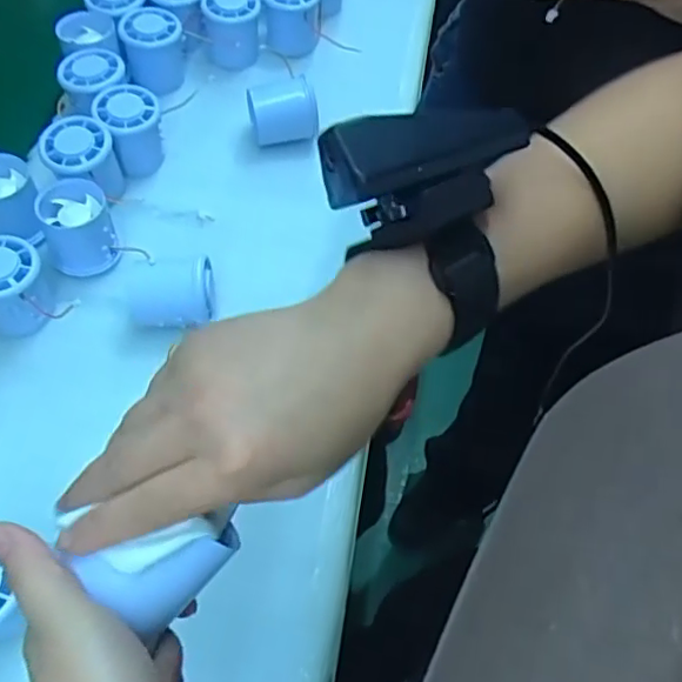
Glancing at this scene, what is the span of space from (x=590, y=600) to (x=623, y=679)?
19 millimetres

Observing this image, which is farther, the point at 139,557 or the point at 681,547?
the point at 139,557

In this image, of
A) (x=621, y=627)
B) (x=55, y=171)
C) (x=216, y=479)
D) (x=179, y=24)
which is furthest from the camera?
(x=179, y=24)

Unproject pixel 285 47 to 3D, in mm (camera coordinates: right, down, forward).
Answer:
(-58, -304, 697)

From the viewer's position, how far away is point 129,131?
555 mm

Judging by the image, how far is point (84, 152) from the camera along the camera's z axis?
0.53m

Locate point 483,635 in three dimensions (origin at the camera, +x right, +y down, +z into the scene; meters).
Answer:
(0.035, 0.073, 0.164)

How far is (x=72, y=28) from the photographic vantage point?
24.57 inches

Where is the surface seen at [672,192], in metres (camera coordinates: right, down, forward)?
(0.144, -0.064, 0.293)

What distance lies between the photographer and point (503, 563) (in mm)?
178

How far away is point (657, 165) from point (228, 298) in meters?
0.36

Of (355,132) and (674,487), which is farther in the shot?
(355,132)

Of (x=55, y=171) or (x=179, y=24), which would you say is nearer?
(x=55, y=171)

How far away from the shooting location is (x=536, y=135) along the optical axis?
0.26m

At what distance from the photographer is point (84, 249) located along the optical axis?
0.53 m

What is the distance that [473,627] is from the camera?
0.552 ft

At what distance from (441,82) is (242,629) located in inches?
17.58

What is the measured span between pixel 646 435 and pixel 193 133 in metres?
0.52

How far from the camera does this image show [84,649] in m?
0.20

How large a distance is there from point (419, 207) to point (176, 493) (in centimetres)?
12.6

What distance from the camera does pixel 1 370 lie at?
1.623 feet

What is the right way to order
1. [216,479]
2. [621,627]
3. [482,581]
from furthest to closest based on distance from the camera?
[216,479] → [482,581] → [621,627]

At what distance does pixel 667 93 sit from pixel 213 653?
39.3 cm
